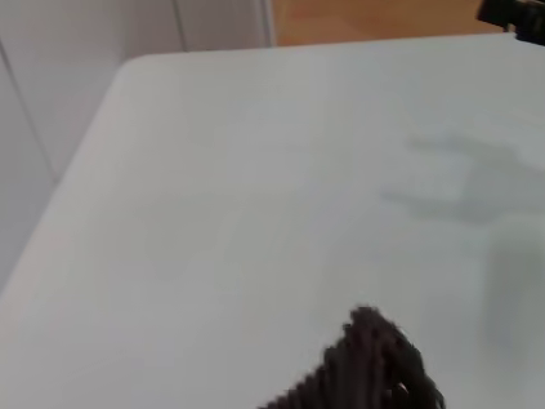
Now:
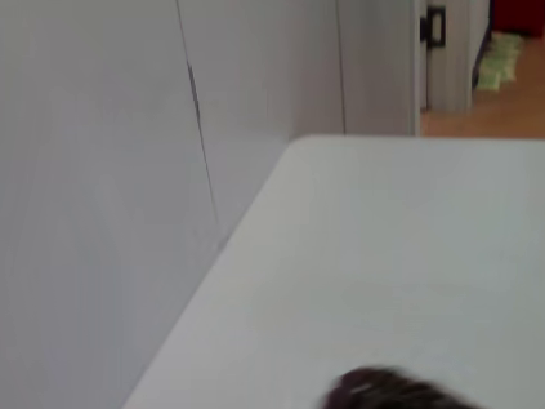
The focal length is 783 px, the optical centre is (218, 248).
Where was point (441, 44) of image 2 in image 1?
out of view
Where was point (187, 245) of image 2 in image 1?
[18, 190]
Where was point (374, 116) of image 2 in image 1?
[216, 15]
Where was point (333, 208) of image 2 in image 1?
[163, 131]
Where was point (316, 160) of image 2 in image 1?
[147, 81]
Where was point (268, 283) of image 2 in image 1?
[104, 215]
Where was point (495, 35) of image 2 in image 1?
out of view
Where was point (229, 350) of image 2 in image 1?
[70, 287]
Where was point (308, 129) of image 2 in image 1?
[140, 46]
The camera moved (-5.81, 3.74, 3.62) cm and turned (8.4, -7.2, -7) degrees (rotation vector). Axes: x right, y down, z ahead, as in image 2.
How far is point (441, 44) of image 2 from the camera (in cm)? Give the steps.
Same point in image 1: out of view, so can't triangulate
Depth ≈ 262.1 cm
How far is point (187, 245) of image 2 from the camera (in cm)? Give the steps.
Same point in image 1: (18, 190)
Lens distortion: small
Without the rotation = (18, 190) rotated by (-8.4, 7.2, 7) degrees = (122, 287)
Shift in x = 122 - 187 = -65 px
Pixels from centre = 122 - 218 = -96 px
Depth = (focal length · move right - pixels from centre · move ahead) / shift = (783 · (-5.81) - (-96) · 3.62) / (-65) = (-4549.23 - (-347.52)) / (-65) = -4201.71 / (-65) = 64.6 cm
